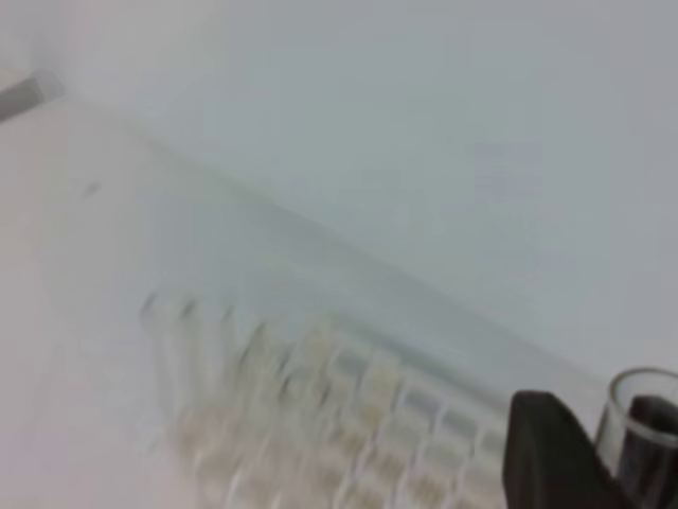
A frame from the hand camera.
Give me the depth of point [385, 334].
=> 16.7 inches
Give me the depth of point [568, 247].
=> 14.8 inches
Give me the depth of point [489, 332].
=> 16.7 inches
